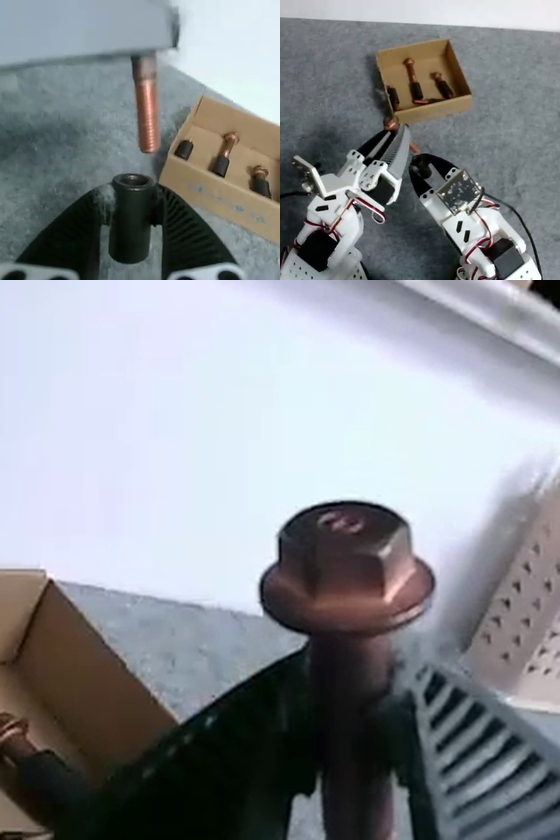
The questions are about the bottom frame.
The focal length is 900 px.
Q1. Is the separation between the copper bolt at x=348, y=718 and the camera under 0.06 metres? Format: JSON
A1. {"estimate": false}

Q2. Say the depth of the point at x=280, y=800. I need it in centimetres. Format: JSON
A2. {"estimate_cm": 10.9}

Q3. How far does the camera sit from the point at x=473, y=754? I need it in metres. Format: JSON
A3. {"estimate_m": 0.105}

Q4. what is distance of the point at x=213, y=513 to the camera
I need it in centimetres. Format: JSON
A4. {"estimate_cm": 57.2}

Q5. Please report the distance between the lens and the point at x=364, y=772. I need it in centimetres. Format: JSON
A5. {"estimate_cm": 11.8}

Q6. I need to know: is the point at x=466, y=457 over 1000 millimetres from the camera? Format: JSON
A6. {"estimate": false}

